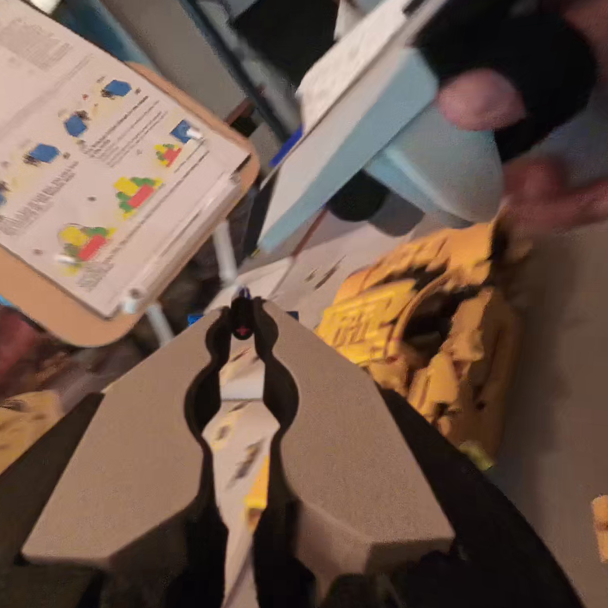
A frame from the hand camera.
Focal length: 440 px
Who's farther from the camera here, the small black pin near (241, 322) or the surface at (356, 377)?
small black pin near (241, 322)

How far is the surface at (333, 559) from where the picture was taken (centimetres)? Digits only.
6.5

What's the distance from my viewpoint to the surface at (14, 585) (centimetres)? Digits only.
5.1

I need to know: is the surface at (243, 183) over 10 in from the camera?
Yes

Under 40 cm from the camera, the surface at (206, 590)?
Yes

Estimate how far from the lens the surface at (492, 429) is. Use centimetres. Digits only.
23.3

